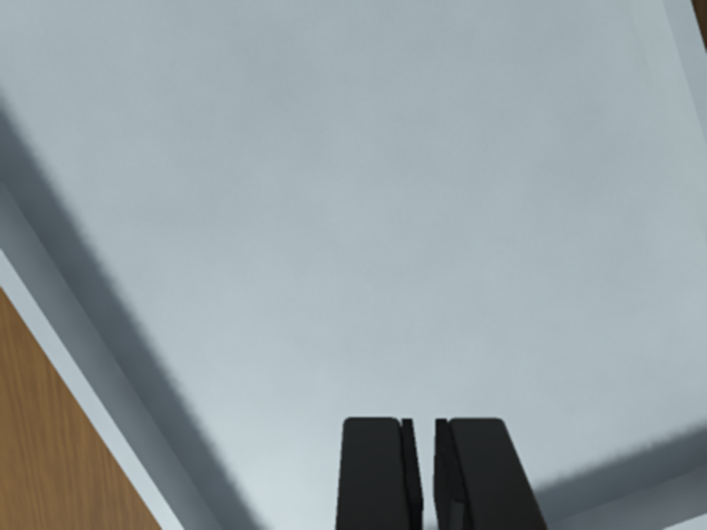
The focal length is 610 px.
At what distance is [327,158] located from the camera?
193 millimetres

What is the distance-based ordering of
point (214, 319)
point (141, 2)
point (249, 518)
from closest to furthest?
point (141, 2)
point (214, 319)
point (249, 518)

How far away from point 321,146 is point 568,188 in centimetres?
7.9

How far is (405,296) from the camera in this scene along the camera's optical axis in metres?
0.21

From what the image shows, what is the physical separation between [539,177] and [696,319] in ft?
0.24

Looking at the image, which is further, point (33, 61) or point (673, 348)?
point (673, 348)

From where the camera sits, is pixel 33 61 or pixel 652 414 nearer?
pixel 33 61

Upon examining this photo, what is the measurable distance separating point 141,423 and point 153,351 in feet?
0.08

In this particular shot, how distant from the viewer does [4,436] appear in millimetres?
227

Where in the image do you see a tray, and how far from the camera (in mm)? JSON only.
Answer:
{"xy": [366, 242], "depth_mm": 201}

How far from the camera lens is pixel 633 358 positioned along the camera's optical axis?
0.692 ft

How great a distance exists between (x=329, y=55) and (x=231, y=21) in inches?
1.21

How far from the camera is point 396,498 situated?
0.283 ft

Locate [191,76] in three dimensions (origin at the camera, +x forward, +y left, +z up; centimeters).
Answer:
(18.7, 4.9, 5.7)

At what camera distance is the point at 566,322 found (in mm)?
207

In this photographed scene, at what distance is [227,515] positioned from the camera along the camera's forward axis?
0.761 feet

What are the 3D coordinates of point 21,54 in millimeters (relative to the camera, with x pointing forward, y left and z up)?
(185, 101, 64)

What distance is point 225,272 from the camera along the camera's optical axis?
204mm
